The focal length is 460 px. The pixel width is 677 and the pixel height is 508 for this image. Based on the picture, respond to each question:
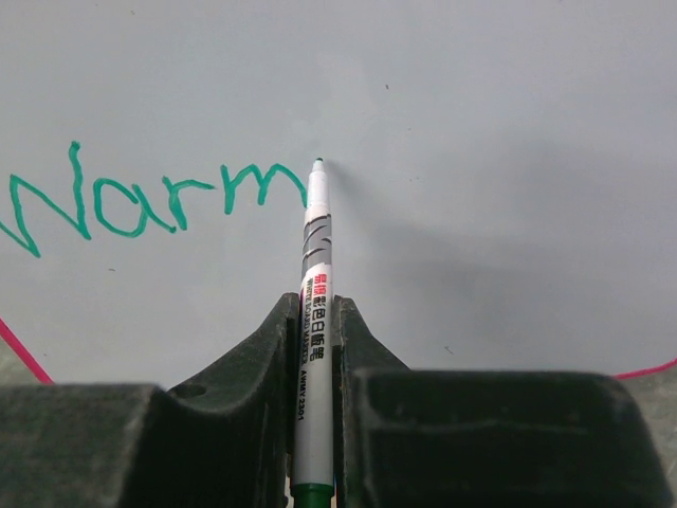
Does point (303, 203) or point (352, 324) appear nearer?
point (352, 324)

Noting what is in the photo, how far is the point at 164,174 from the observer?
0.644ft

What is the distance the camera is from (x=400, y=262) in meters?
0.242

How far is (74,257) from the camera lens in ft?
0.715

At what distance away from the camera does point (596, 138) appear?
8.17 inches

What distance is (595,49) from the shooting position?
0.182m

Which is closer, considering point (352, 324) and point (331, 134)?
point (352, 324)

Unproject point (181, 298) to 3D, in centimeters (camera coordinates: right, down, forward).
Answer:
(-8.3, 2.4, 24.1)

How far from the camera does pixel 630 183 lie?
0.226m

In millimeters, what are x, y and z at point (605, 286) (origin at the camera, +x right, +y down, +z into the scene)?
(160, 19, 273)

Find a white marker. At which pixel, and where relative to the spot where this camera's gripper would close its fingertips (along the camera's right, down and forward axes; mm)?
(313, 316), offset (-2, 0, -19)

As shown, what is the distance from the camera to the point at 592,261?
25.8 centimetres

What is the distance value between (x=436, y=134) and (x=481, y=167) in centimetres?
2.9

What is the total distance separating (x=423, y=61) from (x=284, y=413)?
0.143 metres

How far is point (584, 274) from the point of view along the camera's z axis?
0.263 m

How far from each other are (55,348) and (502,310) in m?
0.257

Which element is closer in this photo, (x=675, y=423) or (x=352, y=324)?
(x=352, y=324)

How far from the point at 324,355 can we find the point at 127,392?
0.085 m
